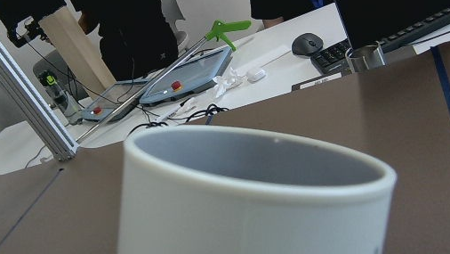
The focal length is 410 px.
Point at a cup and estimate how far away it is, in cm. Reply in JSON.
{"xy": [247, 224], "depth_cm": 10.4}
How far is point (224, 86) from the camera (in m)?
1.14
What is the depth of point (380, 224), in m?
0.12
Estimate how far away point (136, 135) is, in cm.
14.0
